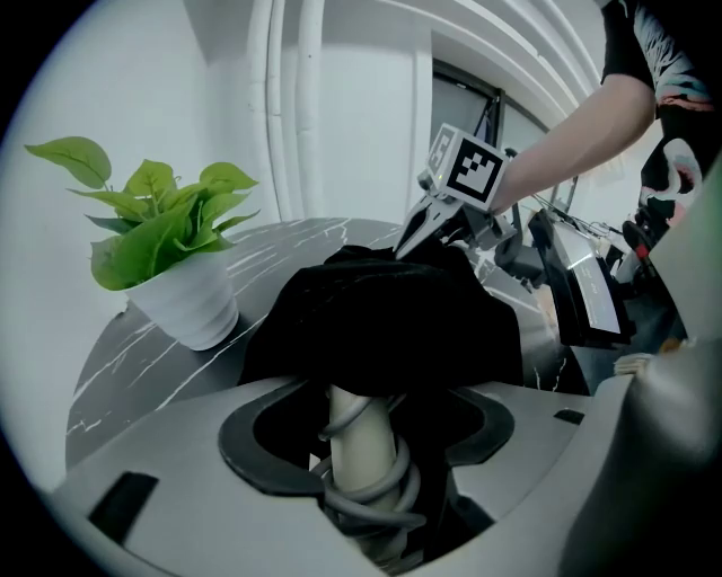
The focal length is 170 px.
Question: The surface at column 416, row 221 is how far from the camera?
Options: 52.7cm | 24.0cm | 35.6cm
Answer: 24.0cm

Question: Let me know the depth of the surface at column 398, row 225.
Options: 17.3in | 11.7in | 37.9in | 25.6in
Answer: 17.3in

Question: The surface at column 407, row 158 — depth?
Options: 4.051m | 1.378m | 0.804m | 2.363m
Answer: 0.804m

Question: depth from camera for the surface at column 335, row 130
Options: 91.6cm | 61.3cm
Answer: 61.3cm

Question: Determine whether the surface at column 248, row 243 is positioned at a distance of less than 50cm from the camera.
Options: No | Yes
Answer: Yes

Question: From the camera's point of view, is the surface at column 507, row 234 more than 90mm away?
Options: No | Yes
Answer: Yes

